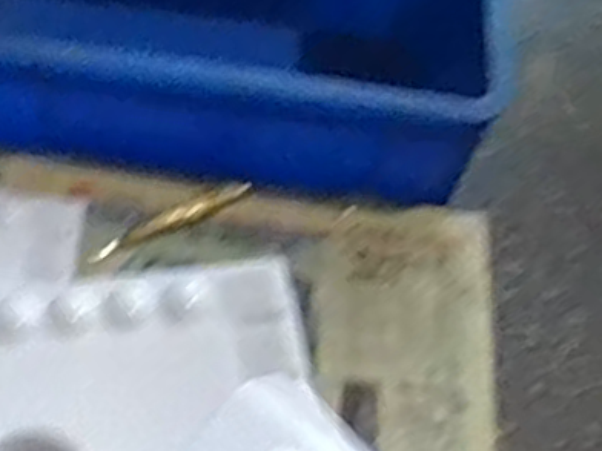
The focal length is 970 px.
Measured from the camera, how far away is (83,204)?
2.654 ft

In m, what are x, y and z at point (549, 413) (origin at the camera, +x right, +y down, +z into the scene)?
(0.354, 0.275, 1.577)

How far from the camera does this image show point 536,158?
5.511 ft

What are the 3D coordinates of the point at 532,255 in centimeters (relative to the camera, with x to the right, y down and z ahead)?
(37.1, 4.5, 174.3)

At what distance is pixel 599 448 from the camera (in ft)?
5.097

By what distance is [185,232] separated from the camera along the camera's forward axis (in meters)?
0.842

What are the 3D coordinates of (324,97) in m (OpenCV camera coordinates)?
(0.017, -0.105, 0.807)

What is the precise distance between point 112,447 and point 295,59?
32.59 inches

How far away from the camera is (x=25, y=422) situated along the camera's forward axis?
1.789 feet

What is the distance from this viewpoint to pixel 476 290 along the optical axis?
0.849 m

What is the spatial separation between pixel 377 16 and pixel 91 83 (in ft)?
1.789

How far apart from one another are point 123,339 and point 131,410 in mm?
41

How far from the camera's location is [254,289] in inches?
23.36

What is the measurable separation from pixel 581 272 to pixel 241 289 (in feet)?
4.053

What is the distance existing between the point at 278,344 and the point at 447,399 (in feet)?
0.818

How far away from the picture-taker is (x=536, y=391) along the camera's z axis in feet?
5.225

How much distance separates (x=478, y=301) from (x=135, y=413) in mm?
372

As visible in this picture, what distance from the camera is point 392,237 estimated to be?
0.871m
